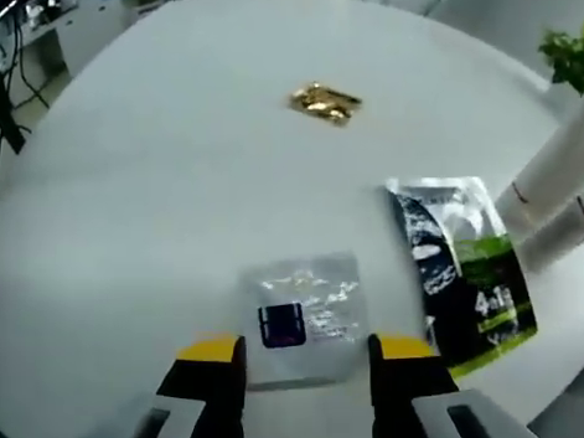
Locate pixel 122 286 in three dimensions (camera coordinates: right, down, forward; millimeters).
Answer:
(-112, 43, 142)

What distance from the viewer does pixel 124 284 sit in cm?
14.3

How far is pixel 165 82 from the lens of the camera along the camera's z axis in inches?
10.75

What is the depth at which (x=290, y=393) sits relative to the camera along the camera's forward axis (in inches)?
4.71

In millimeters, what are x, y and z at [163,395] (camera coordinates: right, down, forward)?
(-42, 56, 62)

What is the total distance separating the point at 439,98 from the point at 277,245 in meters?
0.32

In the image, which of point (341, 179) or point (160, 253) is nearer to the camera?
point (160, 253)

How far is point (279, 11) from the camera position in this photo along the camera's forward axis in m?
0.48

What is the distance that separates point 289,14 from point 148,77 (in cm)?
38.4

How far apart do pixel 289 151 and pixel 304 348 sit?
15.1 cm

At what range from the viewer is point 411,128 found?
25.0 centimetres

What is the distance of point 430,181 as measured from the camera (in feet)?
0.68

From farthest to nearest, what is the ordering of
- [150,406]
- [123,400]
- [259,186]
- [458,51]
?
1. [458,51]
2. [259,186]
3. [123,400]
4. [150,406]

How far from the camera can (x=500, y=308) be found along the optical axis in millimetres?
144

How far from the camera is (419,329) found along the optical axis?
5.57 inches

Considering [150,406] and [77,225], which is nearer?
[150,406]

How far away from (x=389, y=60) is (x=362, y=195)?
31.3 cm

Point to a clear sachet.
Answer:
(301, 307)
